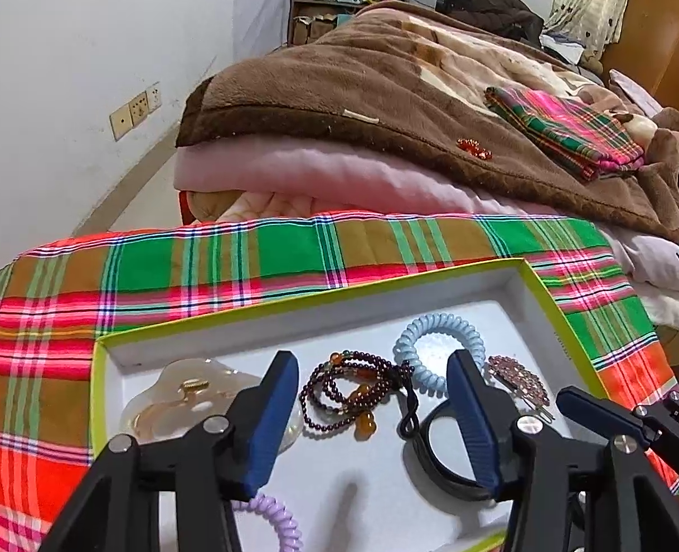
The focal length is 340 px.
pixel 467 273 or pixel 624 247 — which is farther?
pixel 624 247

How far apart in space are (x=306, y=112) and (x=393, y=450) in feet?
1.064

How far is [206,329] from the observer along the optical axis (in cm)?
17.5

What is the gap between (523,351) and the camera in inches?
8.13

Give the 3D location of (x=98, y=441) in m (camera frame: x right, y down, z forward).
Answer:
(-0.119, 0.080, 0.122)

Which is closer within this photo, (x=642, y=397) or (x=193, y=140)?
(x=642, y=397)

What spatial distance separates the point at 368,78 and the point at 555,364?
15.97 inches

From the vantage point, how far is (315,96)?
35.3 cm

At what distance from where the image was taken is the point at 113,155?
32.69 inches

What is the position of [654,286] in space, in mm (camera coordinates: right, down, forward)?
(537, 21, 403)

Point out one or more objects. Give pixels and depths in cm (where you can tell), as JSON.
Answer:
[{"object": "light blue coil hair tie", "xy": [440, 349]}, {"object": "pink beaded clip", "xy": [521, 379], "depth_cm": 18.9}, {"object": "black wristband", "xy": [440, 466], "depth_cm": 14.5}, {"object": "folded plaid cloth", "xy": [566, 131], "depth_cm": 49.4}, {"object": "dark bead bracelet", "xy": [345, 391]}, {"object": "purple coil hair tie", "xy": [284, 535]}]

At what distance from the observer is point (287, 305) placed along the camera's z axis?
7.22 inches

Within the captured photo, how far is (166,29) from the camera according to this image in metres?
0.818

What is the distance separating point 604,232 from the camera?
0.386m

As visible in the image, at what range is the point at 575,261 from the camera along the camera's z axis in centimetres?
26.8

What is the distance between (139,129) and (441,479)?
1.189 m

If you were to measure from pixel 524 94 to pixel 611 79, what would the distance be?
1.322m
